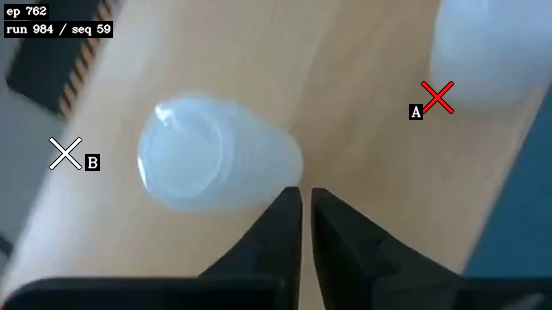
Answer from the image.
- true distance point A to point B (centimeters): 18.1
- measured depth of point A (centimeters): 12.9
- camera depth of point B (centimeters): 18.9
